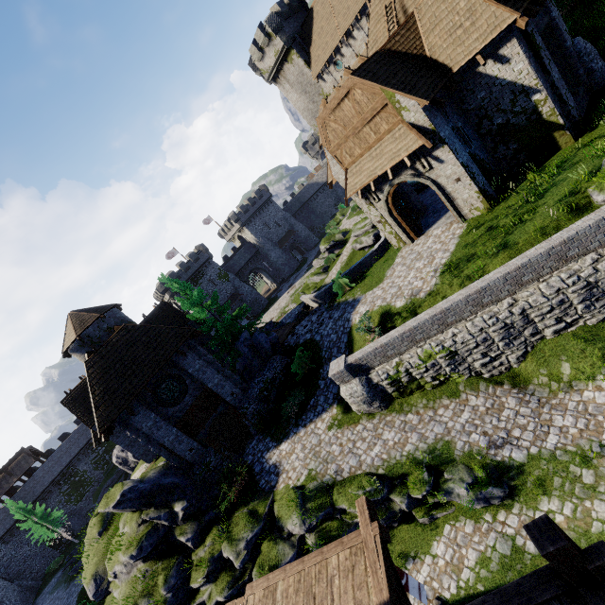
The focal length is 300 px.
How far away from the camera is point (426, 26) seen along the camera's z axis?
46.2ft

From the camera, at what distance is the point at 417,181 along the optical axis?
24531mm

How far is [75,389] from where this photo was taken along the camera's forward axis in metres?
26.3

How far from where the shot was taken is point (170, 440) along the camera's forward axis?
56.6 ft

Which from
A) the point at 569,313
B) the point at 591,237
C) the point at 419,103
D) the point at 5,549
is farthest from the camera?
the point at 5,549

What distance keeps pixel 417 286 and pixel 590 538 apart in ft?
33.2

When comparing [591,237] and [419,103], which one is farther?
[419,103]

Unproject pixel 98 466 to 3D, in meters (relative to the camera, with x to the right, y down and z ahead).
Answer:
(-32.22, 25.94, 47.84)

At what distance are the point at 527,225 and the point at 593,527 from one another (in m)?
10.1

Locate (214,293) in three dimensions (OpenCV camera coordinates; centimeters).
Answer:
(-647, -66, 2216)

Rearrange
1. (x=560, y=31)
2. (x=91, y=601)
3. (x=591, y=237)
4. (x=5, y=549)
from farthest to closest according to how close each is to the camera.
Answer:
(x=5, y=549), (x=91, y=601), (x=560, y=31), (x=591, y=237)

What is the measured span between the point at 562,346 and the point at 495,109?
1115 cm

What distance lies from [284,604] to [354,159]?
18.1 metres

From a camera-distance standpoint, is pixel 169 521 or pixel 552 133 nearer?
pixel 552 133

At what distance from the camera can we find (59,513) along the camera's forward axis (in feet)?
130

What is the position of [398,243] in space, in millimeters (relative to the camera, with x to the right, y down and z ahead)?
(6255, -3851, 19719)

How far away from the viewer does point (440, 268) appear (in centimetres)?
1452

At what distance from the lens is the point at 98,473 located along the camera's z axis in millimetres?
47719

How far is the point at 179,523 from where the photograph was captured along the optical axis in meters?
15.8

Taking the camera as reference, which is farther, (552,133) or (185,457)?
(185,457)

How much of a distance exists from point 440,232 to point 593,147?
6663mm

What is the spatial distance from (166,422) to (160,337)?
16.0 ft

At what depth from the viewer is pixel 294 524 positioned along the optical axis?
1320cm
